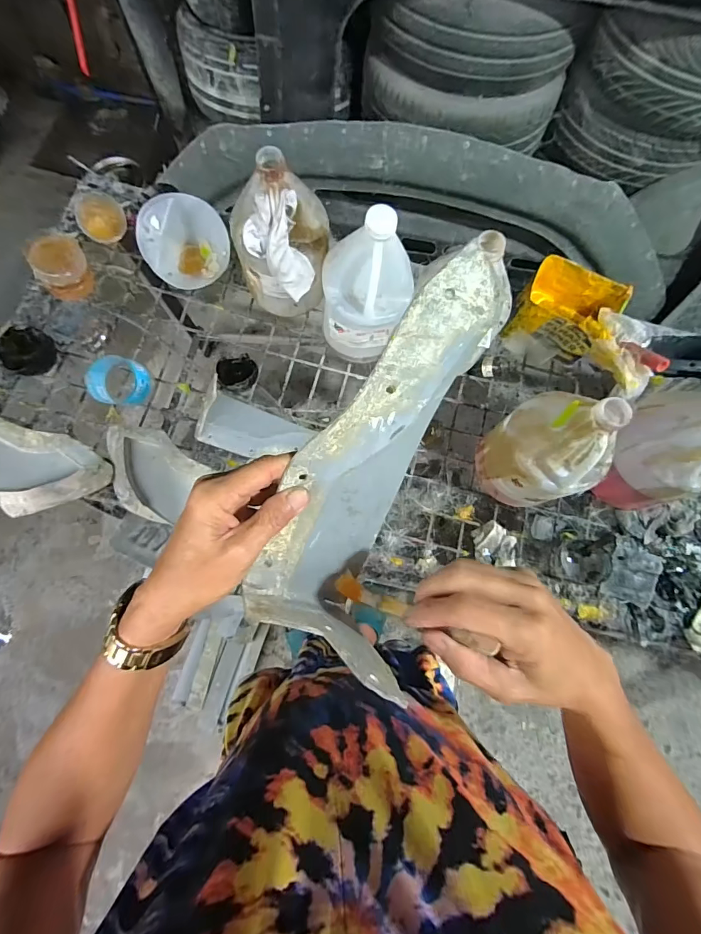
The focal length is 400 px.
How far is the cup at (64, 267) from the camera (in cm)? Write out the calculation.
Endpoints: (46, 235), (76, 301)
True size ~ 13.0 cm
Apparent size = sqrt((76 - 46)**2 + (301 - 235)**2) = 72 px
Depth = focal length * true size / apparent size = 400 * 13.0 / 72 = 72.2 cm
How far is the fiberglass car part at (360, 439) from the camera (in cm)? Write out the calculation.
Endpoints: (486, 231), (366, 688)
True size ~ 30.9 cm
Apparent size = sqrt((486 - 366)**2 + (688 - 231)**2) = 472 px
Depth = focal length * true size / apparent size = 400 * 30.9 / 472 = 26.2 cm
